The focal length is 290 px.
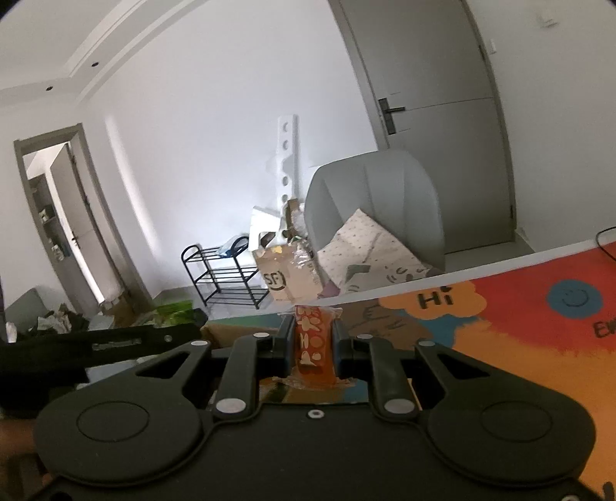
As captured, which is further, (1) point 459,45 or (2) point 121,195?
(2) point 121,195

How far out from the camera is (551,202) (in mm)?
1103

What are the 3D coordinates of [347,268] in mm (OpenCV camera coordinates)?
(104, 45, 936)

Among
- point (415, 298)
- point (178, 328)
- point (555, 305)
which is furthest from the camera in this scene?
point (415, 298)

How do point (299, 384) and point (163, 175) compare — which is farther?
point (163, 175)

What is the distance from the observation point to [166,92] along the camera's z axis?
5.785ft

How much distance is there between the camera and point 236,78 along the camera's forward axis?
5.412ft

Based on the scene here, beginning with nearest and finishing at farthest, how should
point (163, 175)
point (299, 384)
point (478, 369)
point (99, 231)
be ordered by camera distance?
1. point (478, 369)
2. point (299, 384)
3. point (163, 175)
4. point (99, 231)

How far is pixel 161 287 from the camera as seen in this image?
2.63 metres

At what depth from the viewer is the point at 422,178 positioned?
878 millimetres

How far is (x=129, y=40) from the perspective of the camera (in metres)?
1.48

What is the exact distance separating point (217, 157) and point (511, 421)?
215.2 cm

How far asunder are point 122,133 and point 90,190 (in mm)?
628

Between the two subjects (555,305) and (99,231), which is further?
(99,231)

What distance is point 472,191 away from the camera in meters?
1.66

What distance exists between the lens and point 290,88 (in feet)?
5.34

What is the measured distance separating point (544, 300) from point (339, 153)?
5.322 feet

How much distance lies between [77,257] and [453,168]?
3.79 m

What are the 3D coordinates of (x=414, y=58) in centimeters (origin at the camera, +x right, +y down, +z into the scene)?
(60.3, -119.6, 138.5)

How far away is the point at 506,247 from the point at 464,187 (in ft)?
1.71

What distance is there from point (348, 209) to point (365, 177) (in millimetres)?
134

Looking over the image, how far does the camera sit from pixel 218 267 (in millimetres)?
2352

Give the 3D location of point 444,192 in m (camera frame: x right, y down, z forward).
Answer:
(0.835, -0.398, 1.715)
